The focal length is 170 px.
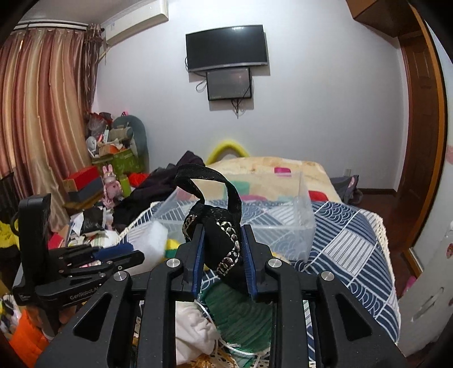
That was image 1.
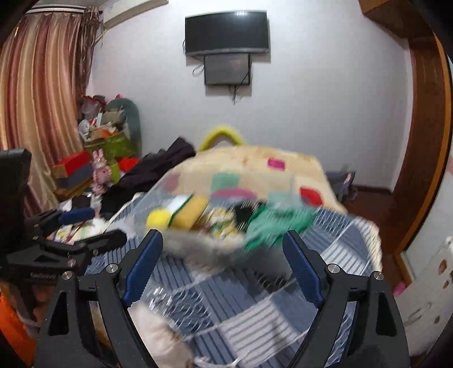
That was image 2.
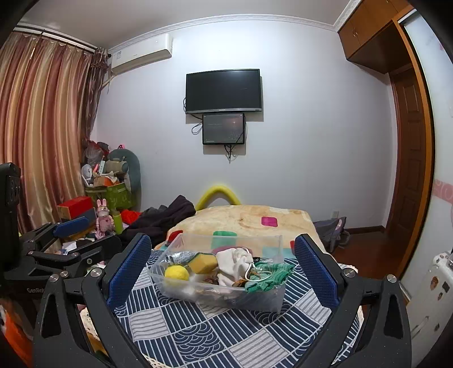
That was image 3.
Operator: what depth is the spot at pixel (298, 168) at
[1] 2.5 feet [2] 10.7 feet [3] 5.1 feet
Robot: 3
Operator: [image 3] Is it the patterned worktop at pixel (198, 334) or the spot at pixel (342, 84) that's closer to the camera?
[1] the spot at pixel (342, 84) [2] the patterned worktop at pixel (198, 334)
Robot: 2
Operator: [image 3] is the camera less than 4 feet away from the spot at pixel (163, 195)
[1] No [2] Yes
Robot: 1
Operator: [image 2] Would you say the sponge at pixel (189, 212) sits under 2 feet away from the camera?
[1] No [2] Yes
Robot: 2
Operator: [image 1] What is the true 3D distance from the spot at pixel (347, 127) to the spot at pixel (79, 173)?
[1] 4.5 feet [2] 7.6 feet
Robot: 2
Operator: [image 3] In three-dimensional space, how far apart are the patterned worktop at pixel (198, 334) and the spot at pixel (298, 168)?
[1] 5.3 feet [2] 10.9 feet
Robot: 1
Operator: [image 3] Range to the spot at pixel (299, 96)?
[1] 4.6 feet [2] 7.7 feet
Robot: 1
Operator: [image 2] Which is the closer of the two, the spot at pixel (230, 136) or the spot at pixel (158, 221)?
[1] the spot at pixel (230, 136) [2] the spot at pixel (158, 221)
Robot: 2
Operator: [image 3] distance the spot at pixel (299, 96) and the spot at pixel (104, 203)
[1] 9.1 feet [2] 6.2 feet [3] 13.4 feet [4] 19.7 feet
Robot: 2
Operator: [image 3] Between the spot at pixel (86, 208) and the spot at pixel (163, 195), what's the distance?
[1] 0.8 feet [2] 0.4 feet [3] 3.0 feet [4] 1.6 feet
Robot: 3
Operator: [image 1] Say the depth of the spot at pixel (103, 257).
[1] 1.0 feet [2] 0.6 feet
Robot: 2
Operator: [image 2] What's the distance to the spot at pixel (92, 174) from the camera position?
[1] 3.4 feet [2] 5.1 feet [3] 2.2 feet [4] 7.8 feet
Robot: 1
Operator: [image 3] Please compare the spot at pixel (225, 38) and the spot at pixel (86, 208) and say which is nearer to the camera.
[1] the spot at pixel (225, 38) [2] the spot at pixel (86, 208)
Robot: 2
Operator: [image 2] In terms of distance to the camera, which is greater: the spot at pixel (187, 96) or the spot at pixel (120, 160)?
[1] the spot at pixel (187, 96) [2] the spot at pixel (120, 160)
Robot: 1
